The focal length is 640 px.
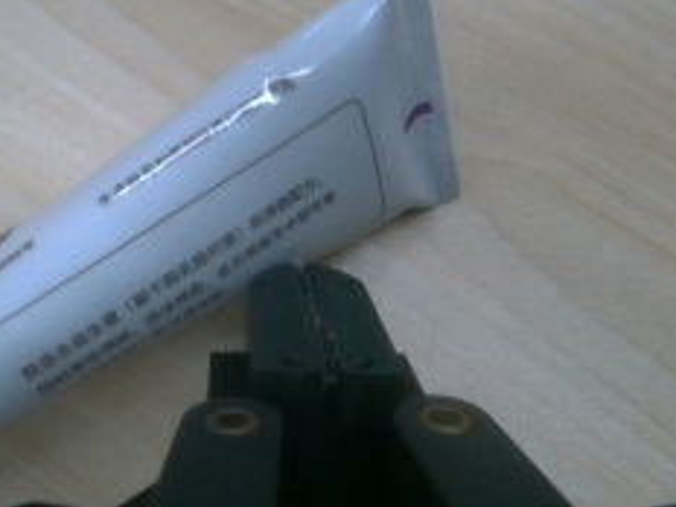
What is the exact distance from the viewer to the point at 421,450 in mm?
67

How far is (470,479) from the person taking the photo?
0.204 feet

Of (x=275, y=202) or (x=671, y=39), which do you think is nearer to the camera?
(x=275, y=202)

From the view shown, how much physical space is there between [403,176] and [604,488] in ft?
0.222

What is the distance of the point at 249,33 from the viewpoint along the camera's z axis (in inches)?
5.38

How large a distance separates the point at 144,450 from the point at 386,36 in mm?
83

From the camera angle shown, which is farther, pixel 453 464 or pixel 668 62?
pixel 668 62

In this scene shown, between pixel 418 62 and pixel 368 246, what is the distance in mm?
35

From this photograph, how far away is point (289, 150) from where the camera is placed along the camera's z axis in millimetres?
106

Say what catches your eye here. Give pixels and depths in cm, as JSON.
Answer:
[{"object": "tube", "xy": [62, 319], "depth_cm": 9.7}]

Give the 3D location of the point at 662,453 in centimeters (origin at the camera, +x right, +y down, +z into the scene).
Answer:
(5.9, 3.7, 12.6)

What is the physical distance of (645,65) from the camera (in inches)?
5.84

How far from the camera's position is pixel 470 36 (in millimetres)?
144

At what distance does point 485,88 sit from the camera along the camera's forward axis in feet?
0.463

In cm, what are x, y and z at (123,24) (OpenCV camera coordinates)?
(-4.6, -5.0, 13.3)

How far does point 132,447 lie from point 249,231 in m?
0.046

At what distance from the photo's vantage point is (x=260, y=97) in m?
0.103

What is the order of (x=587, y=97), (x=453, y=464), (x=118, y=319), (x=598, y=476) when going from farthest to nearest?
(x=587, y=97) → (x=598, y=476) → (x=118, y=319) → (x=453, y=464)
